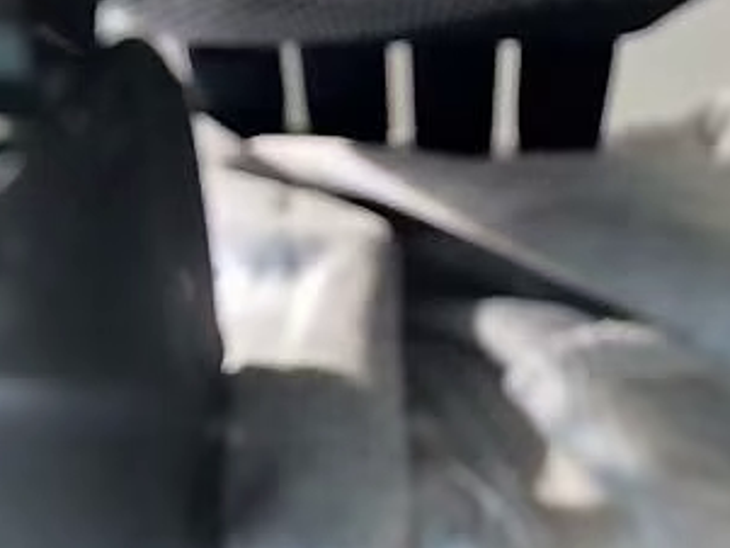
**Give the depth of the spot at (360, 464) relative to the camera. Say it as you would aloud.**
eight centimetres

**Depth to the spot at (287, 529), please. Say it as you would aloud.**
eight centimetres

**So how far away from us is the spot at (726, 212) in this picture? Say it as you would aloud.**
eight centimetres

